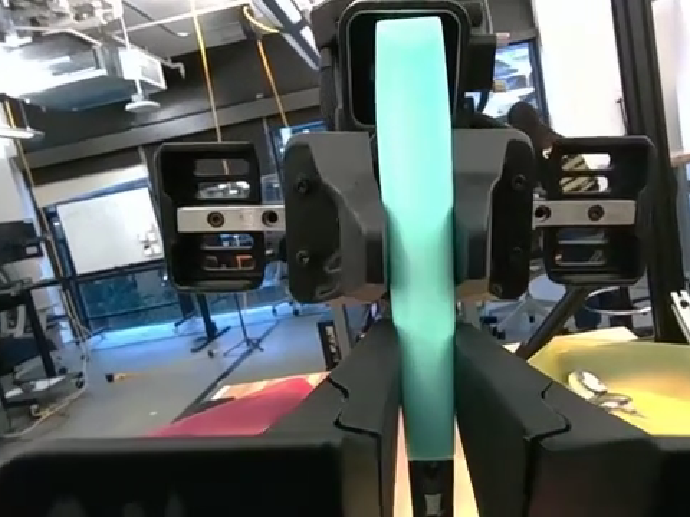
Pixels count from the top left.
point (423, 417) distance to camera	9 centimeters.
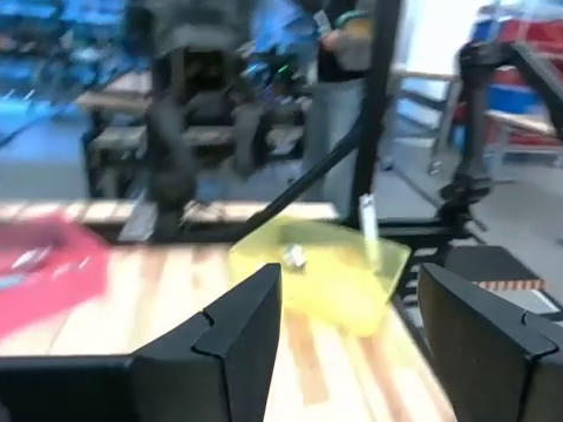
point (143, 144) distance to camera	34 centimeters.
